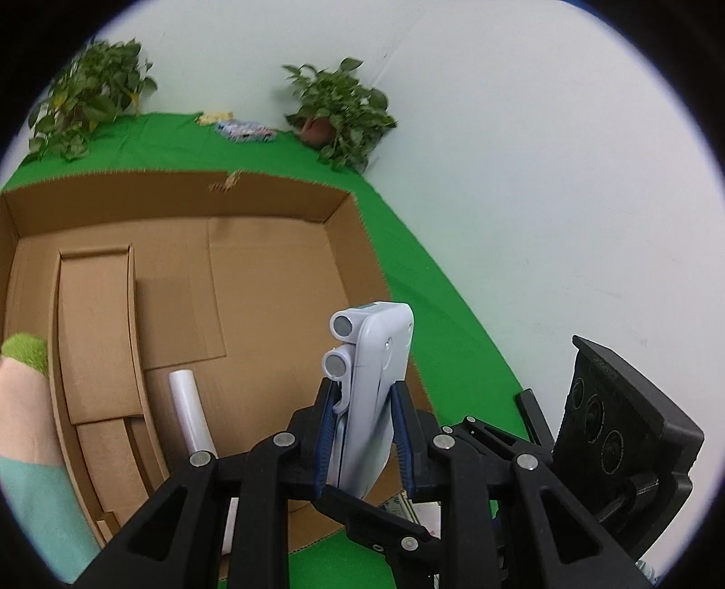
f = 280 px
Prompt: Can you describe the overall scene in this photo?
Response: A black robotic gripper holds a white plastic object above an open cardboard box. The surface beneath is covered in green, with leafy potted plants toward the back. A plain pale wall rises behind and to the right.

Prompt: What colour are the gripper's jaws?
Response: Mostly black

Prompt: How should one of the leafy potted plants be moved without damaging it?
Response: Hold it by the pot, not the leaves.

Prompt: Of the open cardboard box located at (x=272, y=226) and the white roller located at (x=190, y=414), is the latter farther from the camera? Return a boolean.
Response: false

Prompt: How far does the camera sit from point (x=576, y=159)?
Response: around 421 mm

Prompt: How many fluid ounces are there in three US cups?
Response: 24 fluid ounces

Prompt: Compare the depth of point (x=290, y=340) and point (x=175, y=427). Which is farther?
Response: point (x=290, y=340)

